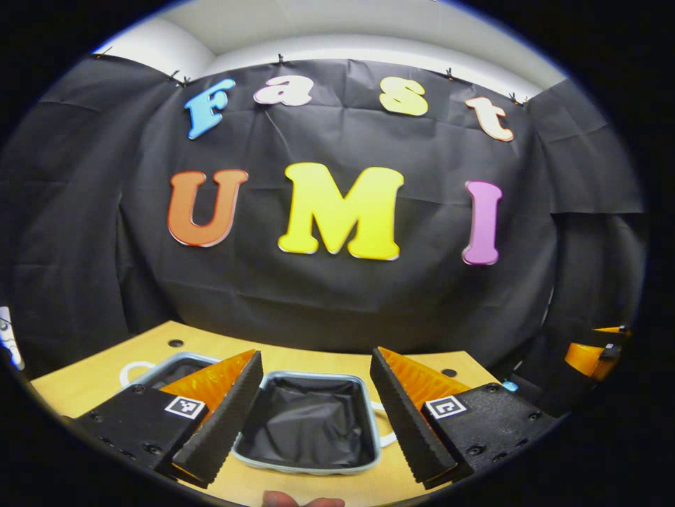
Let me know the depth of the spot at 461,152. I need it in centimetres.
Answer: 60.0 cm
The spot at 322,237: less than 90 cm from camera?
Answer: Yes
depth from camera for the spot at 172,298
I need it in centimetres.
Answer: 63.9 cm
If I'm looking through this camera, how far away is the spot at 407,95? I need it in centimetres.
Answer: 60.1 cm
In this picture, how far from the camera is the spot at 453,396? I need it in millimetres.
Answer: 64 mm
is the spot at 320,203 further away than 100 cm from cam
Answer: No
